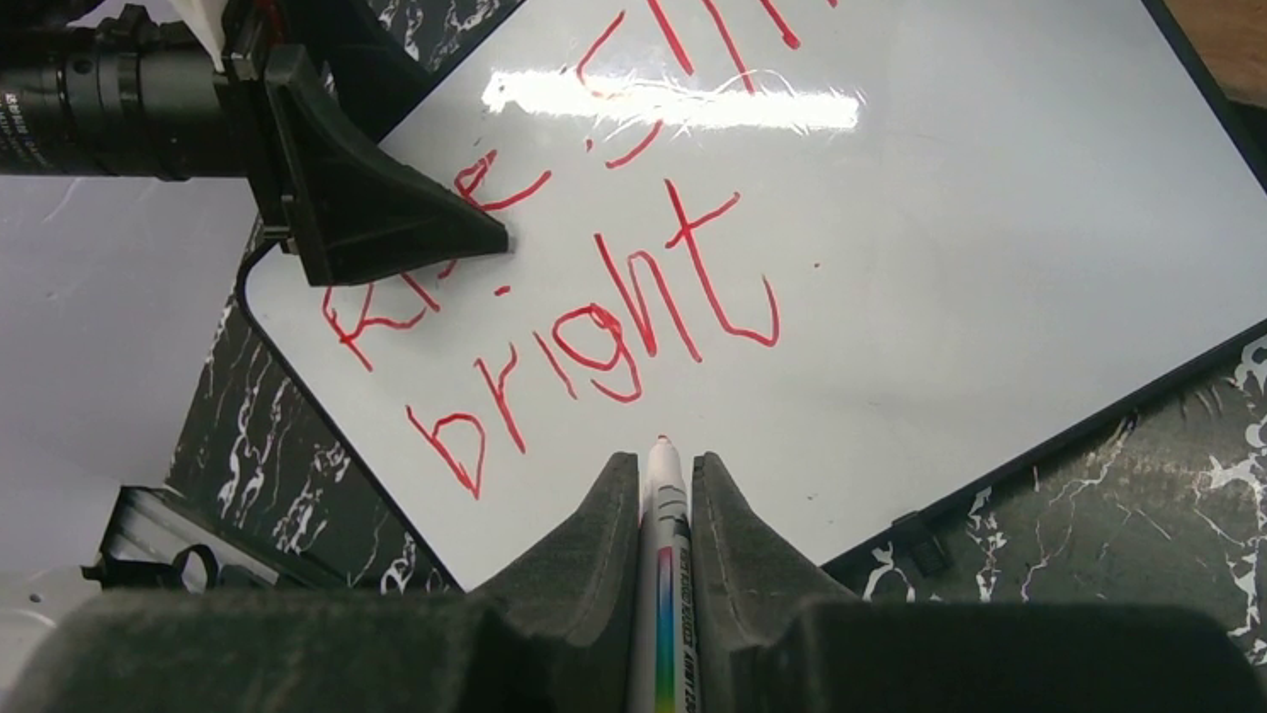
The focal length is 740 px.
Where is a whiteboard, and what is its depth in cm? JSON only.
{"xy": [983, 237], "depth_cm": 30.8}
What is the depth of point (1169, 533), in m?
0.312
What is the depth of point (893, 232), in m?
0.315
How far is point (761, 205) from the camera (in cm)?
32.4
